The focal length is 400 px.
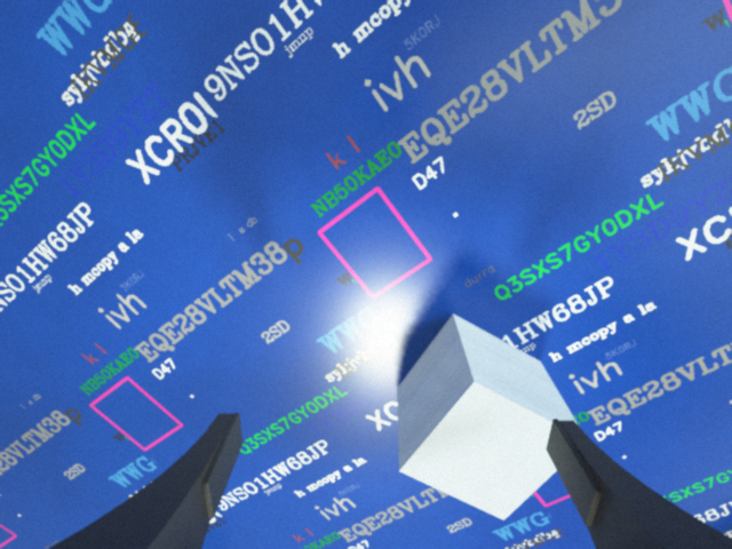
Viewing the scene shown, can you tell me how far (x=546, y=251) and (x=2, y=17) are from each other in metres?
0.24

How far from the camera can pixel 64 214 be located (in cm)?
18.6

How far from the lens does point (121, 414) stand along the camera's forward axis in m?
0.23

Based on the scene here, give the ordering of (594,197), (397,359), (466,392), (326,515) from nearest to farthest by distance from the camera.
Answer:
(466,392), (594,197), (397,359), (326,515)

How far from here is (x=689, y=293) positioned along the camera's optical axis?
185 mm

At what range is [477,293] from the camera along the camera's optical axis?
7.51 inches

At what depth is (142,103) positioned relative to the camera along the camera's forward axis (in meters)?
0.17

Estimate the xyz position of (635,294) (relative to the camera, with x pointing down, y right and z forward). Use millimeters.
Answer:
(9, 125, 187)

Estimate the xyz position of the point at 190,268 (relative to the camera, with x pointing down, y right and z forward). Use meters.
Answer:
(-0.003, -0.084, 0.194)

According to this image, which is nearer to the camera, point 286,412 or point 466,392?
point 466,392

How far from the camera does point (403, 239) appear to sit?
0.18 m

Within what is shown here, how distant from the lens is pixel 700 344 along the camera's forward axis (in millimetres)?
195

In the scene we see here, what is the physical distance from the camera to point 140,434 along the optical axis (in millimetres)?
236

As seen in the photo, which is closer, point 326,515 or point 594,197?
point 594,197

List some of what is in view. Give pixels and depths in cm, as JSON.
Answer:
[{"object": "block", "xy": [477, 419], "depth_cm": 15.3}]

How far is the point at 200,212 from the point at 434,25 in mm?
123

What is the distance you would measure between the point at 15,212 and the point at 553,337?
26.2 cm

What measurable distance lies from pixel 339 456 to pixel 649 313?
17.9cm
